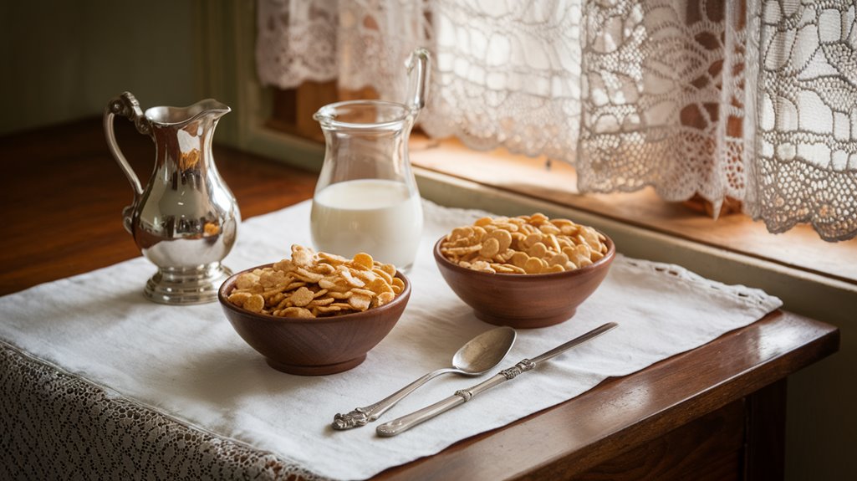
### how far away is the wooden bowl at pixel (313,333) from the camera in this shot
Roughly 116cm.

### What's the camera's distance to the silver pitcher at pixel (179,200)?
The silver pitcher at pixel (179,200) sits about 133cm away.

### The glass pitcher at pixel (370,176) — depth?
That's 140cm.

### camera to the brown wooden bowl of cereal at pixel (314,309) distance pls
I'd estimate 117cm.

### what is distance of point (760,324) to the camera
It's 131cm away.

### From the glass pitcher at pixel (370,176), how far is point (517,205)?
Around 27cm.

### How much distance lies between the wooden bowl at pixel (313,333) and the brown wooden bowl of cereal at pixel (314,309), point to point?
It's about 2cm.

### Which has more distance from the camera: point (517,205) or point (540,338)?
point (517,205)

